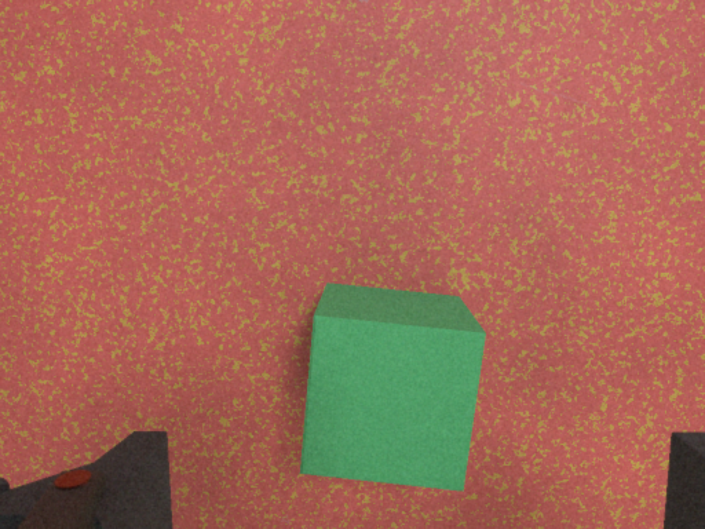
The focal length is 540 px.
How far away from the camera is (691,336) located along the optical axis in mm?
178

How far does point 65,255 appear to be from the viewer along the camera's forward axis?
0.593ft

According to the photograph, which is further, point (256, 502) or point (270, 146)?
point (256, 502)

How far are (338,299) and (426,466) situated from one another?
0.05 metres

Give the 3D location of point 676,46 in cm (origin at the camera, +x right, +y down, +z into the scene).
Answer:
(9.8, -6.6, 16.4)

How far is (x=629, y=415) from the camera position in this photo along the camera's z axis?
183 mm

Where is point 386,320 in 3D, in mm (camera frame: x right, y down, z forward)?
(9, 14, 139)

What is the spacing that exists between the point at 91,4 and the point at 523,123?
13.9 cm

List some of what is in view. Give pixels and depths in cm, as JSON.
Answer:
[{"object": "cube", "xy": [391, 387], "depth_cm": 13.8}]

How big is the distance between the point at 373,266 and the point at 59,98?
11.4 centimetres

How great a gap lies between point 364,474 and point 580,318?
0.09 meters

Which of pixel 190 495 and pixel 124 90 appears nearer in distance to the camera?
pixel 124 90

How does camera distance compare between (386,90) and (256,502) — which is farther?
(256,502)

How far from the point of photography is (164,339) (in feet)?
0.60

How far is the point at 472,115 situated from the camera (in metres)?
0.17

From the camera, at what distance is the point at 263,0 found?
0.543ft

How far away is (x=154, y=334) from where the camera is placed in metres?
0.18

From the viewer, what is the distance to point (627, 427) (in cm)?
18.4
